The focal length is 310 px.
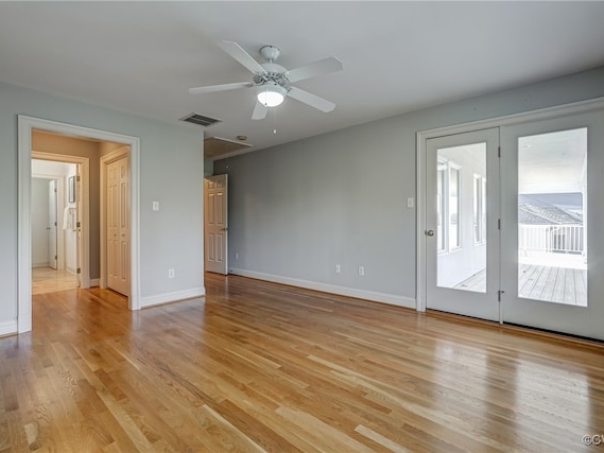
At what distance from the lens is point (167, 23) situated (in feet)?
7.15

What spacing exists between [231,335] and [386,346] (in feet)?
4.89

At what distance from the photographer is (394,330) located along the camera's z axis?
319 cm

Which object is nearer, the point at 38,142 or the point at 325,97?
the point at 325,97

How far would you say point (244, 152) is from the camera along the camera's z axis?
621cm

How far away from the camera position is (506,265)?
323cm

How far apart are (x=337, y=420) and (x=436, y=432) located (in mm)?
534

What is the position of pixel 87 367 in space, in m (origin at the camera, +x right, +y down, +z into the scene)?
(-1.64, 1.08, 2.42)

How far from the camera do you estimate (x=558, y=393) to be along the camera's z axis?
1.99 meters

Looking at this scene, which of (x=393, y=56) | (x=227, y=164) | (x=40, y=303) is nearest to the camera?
(x=393, y=56)

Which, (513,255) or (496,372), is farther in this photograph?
(513,255)

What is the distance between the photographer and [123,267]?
4717 mm

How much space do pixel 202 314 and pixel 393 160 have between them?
3.14m

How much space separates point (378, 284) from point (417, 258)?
702 millimetres

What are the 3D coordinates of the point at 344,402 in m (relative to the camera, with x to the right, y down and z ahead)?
(0.27, 1.10, 1.92)

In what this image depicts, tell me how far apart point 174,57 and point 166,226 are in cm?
240

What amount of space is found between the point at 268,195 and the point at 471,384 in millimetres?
4463

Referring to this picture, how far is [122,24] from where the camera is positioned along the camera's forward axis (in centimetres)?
220

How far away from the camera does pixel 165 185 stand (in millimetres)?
4366

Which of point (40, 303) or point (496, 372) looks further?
point (40, 303)

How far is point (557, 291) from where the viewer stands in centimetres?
298

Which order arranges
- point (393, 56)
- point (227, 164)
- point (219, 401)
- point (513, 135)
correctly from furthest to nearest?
point (227, 164)
point (513, 135)
point (393, 56)
point (219, 401)

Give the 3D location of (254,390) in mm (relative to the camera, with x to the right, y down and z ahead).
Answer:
(-316, 1097, 2077)
